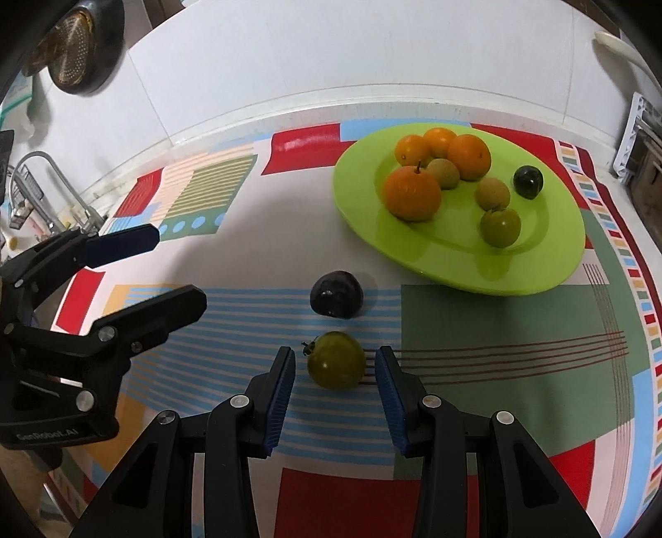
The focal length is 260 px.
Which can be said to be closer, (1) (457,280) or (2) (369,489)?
(2) (369,489)

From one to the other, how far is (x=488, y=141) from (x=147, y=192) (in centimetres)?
47.7

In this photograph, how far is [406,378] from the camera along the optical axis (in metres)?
0.09

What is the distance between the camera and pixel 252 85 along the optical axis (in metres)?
0.23

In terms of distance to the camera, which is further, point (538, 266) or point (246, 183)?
point (246, 183)

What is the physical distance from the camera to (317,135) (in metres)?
0.26

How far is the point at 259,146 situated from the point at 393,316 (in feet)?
0.87

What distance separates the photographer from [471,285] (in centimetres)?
12.0

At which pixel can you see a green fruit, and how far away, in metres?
(336, 360), 0.110 metres

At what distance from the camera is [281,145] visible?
10.55 inches

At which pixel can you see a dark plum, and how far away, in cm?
(336, 294), 13.0 cm

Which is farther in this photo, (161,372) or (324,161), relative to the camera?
(324,161)

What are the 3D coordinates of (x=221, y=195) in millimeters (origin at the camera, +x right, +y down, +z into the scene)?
(-124, -98, 248)

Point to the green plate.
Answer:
(538, 273)

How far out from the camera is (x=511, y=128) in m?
0.21

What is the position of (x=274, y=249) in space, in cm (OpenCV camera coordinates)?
(-4.5, -2.6, 18.5)

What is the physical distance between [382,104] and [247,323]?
26.8 cm

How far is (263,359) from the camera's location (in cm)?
13.9

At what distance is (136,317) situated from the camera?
75mm

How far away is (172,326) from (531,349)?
0.604 ft
